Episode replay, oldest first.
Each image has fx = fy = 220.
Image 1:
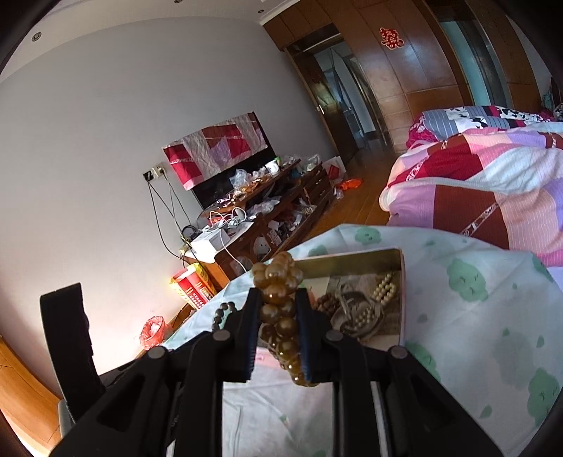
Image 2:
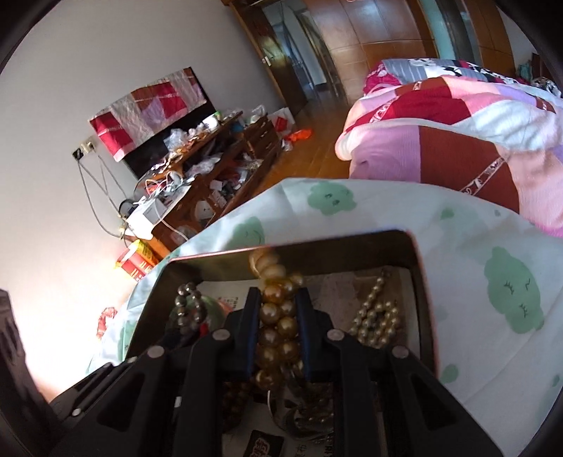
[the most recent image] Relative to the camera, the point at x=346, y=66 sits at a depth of 1.92 meters.
